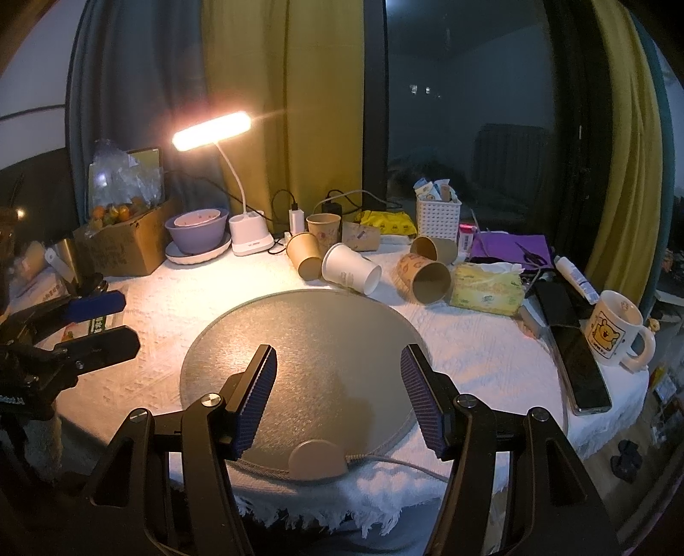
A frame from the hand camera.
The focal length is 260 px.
Question: Estimate the distance from the camera to the brown cup at pixel x=305, y=256. No need to be exact. Reply in plain English.
Answer: In camera coordinates, the brown cup at pixel x=305, y=256 has a depth of 18 in.

Question: How much extra distance from the camera does the patterned cup at pixel x=423, y=277 have compared with the spot at pixel x=500, y=396? No need to be exact. Reply in plain English.
Answer: Relative to the spot at pixel x=500, y=396, the patterned cup at pixel x=423, y=277 is further back by 7 in.

Question: How far away does the spot at pixel x=344, y=132 sit from the point where this was shot? No need to be exact. Reply in plain English.
Answer: The distance between the lens and the spot at pixel x=344, y=132 is 21 in.

Question: The lit desk lamp at pixel x=212, y=131 is how far from the round grey mat at pixel x=308, y=342? No need to be exact. Reply in plain English.
Answer: The direct distance between the round grey mat at pixel x=308, y=342 and the lit desk lamp at pixel x=212, y=131 works out to 16 in.

